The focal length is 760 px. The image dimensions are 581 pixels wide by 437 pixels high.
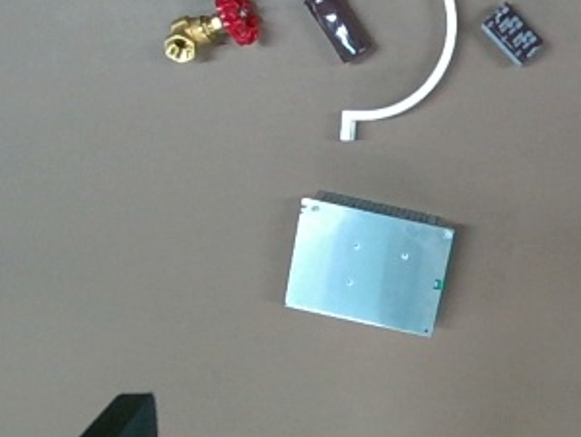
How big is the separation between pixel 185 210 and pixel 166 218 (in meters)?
0.020

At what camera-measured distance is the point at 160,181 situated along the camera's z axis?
2.320 ft

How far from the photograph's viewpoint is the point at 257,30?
630 millimetres

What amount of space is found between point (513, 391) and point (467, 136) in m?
0.239

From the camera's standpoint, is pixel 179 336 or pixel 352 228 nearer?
pixel 352 228

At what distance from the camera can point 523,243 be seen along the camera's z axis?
2.108 ft

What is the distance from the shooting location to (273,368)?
0.726 metres

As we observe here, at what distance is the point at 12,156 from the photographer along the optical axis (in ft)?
2.408

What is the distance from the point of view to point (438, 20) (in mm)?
613

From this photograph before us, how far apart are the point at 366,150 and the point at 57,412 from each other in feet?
1.306

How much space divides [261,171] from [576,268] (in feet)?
0.956

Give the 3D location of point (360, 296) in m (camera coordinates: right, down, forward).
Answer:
(0.061, 0.066, 0.650)

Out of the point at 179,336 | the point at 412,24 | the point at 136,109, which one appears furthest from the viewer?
the point at 179,336

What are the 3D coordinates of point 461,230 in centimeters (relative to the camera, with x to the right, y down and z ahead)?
(15.0, 1.0, 65.3)

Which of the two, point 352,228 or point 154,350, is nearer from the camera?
point 352,228

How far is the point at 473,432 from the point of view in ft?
2.286

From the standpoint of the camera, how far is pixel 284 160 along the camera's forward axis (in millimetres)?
675

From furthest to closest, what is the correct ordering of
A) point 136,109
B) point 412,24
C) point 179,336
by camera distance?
point 179,336, point 136,109, point 412,24

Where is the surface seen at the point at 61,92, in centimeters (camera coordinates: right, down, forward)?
(-20.1, -11.4, 70.8)

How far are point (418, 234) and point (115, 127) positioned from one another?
11.35 inches

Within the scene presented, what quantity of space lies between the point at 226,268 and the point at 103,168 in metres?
0.143

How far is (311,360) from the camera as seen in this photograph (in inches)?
28.18
